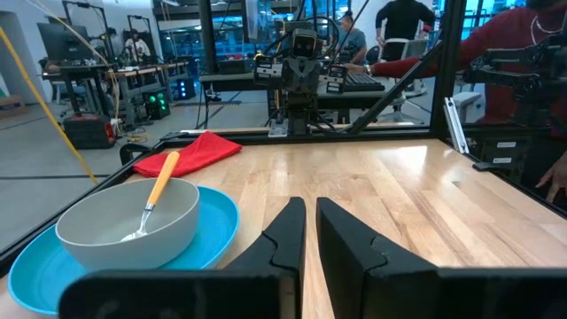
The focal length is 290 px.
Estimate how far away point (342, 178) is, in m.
0.556
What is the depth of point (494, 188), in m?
0.489
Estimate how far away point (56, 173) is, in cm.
308.5
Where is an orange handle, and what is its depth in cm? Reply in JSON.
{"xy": [172, 159], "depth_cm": 43.8}
